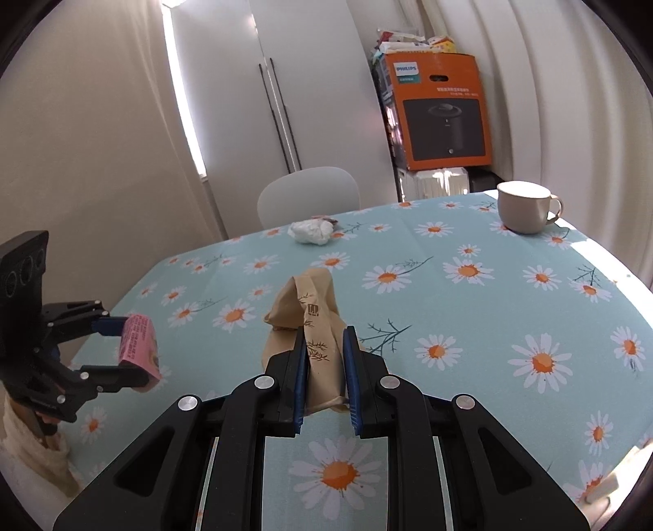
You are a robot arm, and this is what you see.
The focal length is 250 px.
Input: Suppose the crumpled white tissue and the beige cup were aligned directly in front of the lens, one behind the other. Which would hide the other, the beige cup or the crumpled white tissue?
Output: the beige cup
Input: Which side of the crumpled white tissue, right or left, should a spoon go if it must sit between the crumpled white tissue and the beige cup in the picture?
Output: right
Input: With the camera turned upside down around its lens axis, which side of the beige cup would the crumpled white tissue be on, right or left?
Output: right
